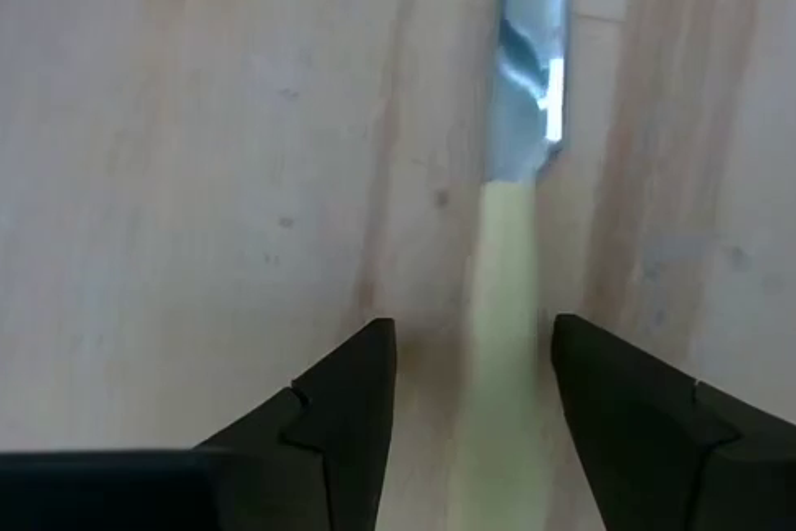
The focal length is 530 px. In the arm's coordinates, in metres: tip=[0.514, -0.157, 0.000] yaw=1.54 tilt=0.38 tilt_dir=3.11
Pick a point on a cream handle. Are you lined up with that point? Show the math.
Cream handle: at (508, 349)
Where the gripper would land: (470, 333)
Error right in the picture ≈ 0.007 m
Error up in the picture ≈ -0.003 m
Picture right, in the arm's axes = (cos(yaw), sin(yaw)) = (cos(1.54), sin(1.54)) = (0.031, 1.000)
Picture up, in the arm's axes = (-sin(yaw), cos(yaw)) = (-1.000, 0.031)
Move = error right * picture right + error up * picture up = 0.007 * (0.031, 1.000) + (-0.003) * (-1.000, 0.031) = (0.003, 0.007) m
Goal = tip + move = (0.514, -0.157) + (0.003, 0.007) = (0.517, -0.150) m
Distance to move = sqrt(0.003^2 + 0.007^2) = 0.008 m
Lined up (within 0.02 m)? 0.008 < 0.02, so yes
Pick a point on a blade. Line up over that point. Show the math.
Blade: at (531, 54)
Where the gripper would land: (470, 333)
Error right in the picture ≈ 0.011 m
Error up in the picture ≈ 0.056 m
Picture right, in the arm's axes = (cos(yaw), sin(yaw)) = (cos(1.54), sin(1.54)) = (0.031, 1.000)
Picture up, in the arm's axes = (-sin(yaw), cos(yaw)) = (-1.000, 0.031)
Move = error right * picture right + error up * picture up = 0.011 * (0.031, 1.000) + 0.056 * (-1.000, 0.031) = (-0.056, 0.013) m
Goal = tip + move = (0.514, -0.157) + (-0.056, 0.013) = (0.458, -0.144) m
Distance to move = sqrt((-0.056)^2 + 0.013^2) = 0.057 m
Lined up already (within 0.02 m)? 0.057 >= 0.02, so no
